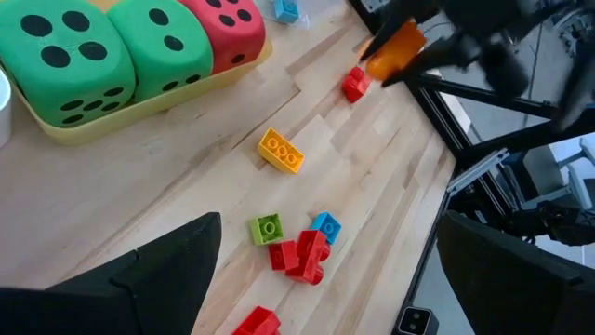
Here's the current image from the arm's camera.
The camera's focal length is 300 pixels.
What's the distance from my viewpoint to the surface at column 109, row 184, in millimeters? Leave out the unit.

292

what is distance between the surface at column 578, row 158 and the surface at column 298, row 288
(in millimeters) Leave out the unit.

2351

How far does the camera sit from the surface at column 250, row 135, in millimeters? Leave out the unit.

400

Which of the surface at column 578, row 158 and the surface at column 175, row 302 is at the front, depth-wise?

surface at column 175, row 302

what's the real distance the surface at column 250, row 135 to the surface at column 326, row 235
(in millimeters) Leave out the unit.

168

